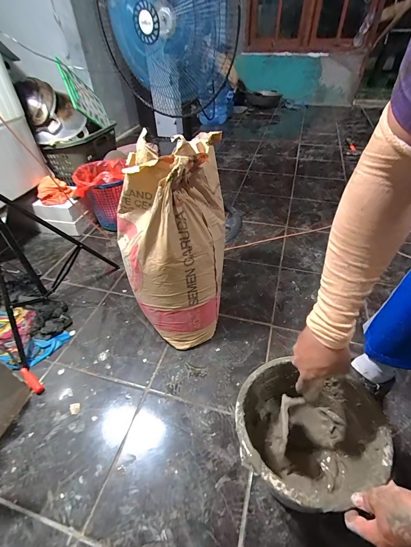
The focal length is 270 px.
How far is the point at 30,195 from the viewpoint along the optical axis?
121.4 centimetres

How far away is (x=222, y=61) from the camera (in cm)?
79.8

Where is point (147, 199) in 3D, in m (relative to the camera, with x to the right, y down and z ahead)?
(-0.143, -0.181, 0.670)

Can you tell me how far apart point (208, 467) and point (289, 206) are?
123.6cm

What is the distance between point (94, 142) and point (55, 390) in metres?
1.122

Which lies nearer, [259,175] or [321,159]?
[259,175]

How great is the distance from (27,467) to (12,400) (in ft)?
0.548

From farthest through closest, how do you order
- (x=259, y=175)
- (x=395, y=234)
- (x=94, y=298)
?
(x=259, y=175) > (x=94, y=298) > (x=395, y=234)

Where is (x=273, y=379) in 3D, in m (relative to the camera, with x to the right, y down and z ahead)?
(0.149, 0.234, 0.585)

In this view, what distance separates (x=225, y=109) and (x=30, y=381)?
2607mm

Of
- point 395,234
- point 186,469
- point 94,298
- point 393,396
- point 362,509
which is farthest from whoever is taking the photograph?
point 94,298

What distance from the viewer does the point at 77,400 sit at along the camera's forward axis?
72.2cm

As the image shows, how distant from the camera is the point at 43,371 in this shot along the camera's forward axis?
2.609 feet

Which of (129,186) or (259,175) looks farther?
(259,175)

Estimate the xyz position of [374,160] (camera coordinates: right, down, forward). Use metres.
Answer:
(0.185, -0.124, 0.295)

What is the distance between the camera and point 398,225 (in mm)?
321

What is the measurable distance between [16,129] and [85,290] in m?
0.665

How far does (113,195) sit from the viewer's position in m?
1.160

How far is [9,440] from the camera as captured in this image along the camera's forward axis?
2.156ft

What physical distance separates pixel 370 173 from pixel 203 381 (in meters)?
0.644

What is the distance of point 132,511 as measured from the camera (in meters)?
0.550

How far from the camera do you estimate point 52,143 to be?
4.122 feet
